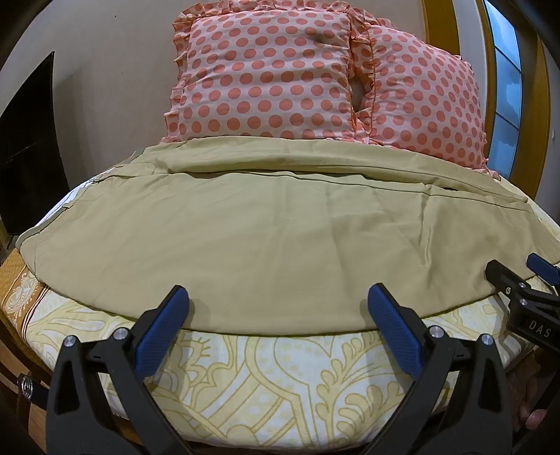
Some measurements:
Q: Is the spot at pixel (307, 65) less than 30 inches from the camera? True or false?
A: true
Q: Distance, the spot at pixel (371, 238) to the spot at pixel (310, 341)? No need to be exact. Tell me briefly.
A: 4 inches
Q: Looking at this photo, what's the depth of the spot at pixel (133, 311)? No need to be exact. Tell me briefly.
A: Depth: 4 inches.
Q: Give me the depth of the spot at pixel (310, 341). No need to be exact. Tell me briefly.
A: 4 inches.
